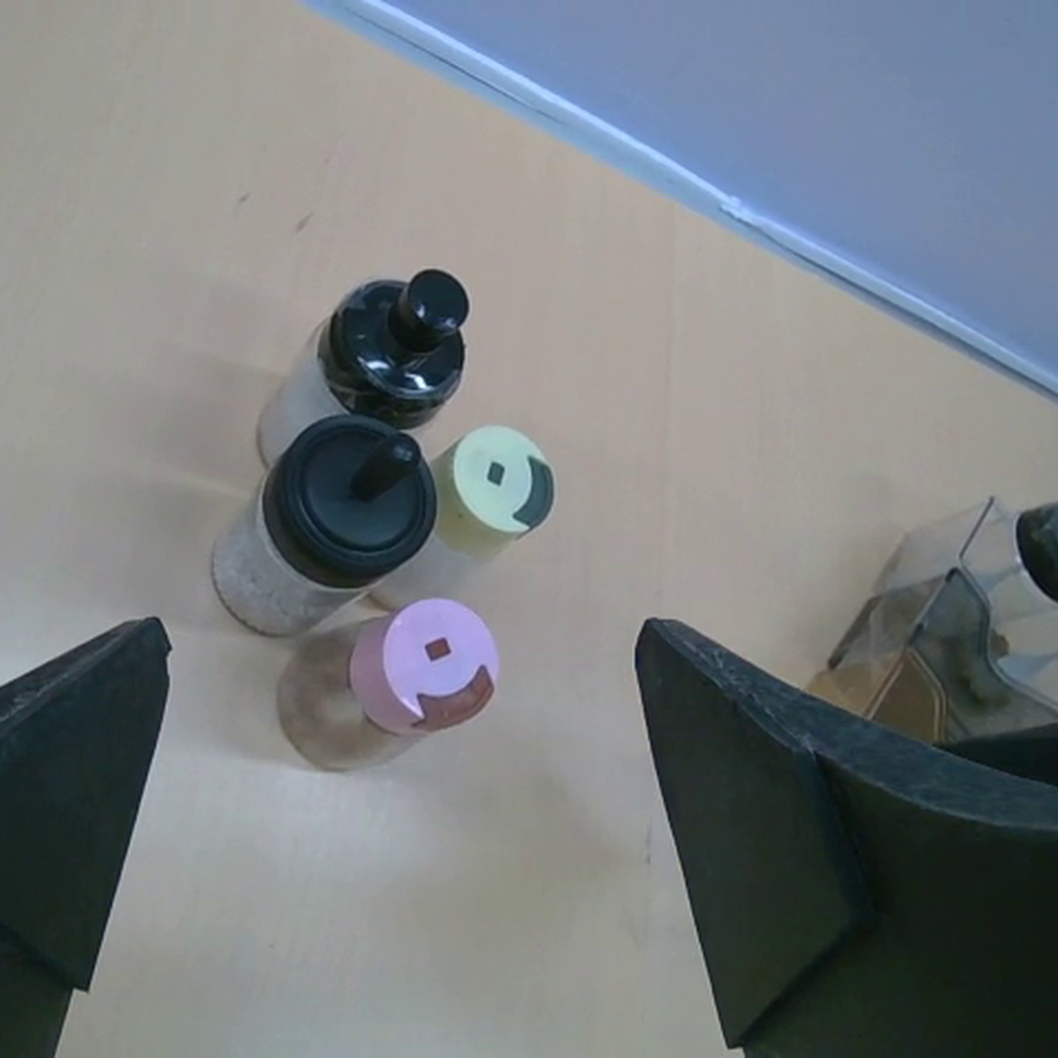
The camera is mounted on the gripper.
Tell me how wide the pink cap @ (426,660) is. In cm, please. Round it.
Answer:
6 cm.
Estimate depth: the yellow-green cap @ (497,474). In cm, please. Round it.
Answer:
35 cm.
